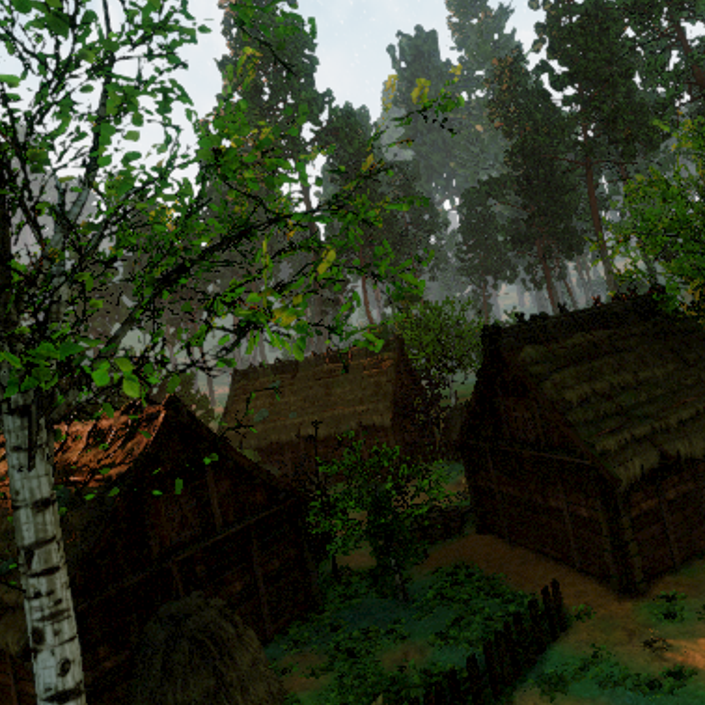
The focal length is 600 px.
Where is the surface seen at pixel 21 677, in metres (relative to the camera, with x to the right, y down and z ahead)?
(-7.92, 7.81, 16.84)

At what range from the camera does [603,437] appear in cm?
1712

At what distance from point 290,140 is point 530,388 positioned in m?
57.9

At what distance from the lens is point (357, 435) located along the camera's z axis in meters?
37.8

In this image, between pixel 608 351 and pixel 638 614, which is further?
pixel 608 351

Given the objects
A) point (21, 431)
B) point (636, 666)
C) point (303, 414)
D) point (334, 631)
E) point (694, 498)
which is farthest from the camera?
point (303, 414)

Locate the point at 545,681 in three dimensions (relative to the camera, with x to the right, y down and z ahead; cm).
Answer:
(454, 749, 1423)

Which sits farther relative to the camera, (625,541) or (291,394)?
(291,394)

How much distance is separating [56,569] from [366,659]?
1012 cm

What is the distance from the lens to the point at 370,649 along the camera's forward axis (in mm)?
17703

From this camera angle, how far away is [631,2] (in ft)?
176

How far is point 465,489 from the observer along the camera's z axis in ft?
97.5

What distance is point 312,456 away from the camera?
39.0 metres

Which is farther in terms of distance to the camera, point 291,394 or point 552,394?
point 291,394

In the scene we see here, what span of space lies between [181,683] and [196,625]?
1063 mm

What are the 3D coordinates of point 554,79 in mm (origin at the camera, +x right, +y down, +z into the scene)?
(20780, -28049, 56304)

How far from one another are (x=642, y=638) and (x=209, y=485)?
12640 millimetres

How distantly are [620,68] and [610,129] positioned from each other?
6.67 metres

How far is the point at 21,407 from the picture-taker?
32.7ft

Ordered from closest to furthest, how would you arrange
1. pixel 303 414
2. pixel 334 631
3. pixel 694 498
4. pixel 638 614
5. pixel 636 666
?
pixel 636 666, pixel 638 614, pixel 694 498, pixel 334 631, pixel 303 414

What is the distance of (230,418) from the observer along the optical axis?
4183 centimetres

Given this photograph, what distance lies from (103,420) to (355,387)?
2078 cm

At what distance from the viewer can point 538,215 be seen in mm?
63830
